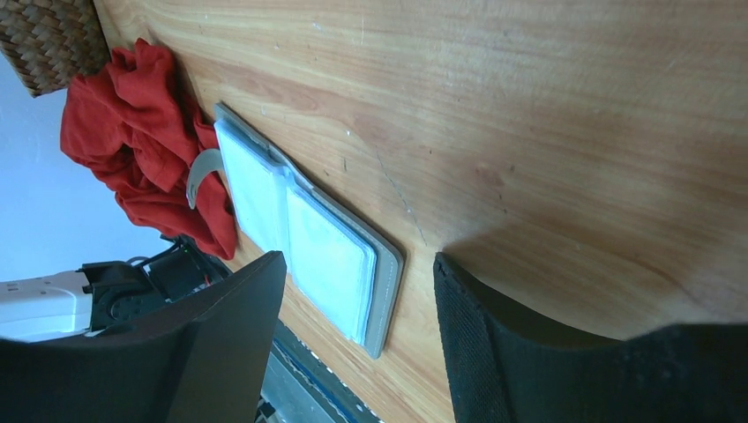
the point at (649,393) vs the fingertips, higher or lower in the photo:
Lower.
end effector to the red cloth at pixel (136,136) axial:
15.9 cm.
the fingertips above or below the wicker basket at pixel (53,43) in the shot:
Below.
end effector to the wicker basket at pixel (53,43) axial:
25.4 cm.
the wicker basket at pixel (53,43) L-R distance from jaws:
Left: 28.4 cm.
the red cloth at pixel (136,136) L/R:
Left.
